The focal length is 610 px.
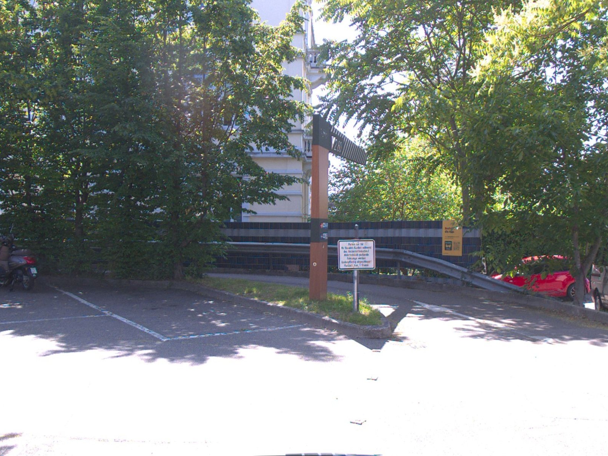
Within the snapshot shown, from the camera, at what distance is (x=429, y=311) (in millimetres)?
11460

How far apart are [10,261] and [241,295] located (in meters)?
5.14

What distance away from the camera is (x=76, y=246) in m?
14.7

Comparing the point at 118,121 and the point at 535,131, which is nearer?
the point at 535,131

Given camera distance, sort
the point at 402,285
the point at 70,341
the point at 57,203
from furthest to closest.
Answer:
the point at 402,285
the point at 57,203
the point at 70,341

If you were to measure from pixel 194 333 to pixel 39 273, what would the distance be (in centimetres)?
566

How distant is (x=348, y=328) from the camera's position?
906 centimetres

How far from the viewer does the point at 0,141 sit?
1391 cm

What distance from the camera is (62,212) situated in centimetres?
1466

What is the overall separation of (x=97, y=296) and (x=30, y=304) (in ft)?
5.02

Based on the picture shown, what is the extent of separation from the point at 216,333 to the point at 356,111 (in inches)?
358

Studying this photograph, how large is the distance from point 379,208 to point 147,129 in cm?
1127

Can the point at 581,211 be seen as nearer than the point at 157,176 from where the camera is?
Yes

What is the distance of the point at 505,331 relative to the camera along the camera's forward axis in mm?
9221

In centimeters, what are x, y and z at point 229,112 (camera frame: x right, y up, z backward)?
(-164, 244, -1358)

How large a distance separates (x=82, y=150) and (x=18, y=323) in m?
4.28

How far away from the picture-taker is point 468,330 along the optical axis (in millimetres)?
9441

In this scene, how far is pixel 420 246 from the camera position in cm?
1621

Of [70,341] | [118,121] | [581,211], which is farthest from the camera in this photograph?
[118,121]

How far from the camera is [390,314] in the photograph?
11.1 meters

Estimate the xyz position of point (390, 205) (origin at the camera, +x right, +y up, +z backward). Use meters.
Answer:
(2.94, 0.72, -20.90)

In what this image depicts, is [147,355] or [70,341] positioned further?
[70,341]

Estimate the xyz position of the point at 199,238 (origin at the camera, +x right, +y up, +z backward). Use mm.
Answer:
(-2440, -221, -14295)
